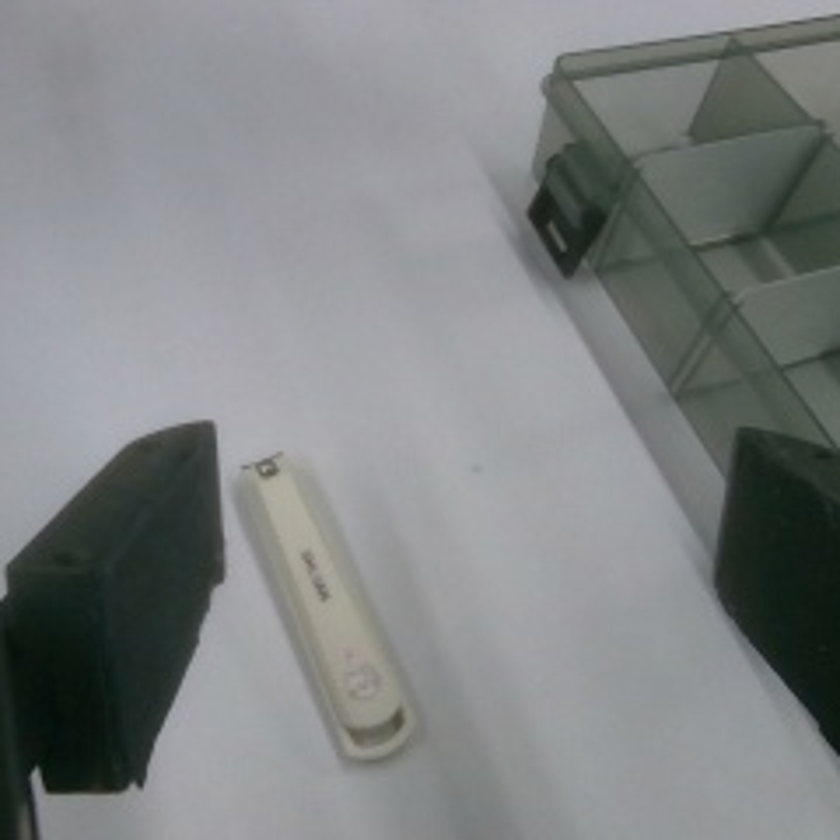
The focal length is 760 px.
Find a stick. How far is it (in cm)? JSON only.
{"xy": [327, 607], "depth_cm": 16.1}
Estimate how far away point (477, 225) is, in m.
0.24
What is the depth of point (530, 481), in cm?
19.4
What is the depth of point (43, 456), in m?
0.19
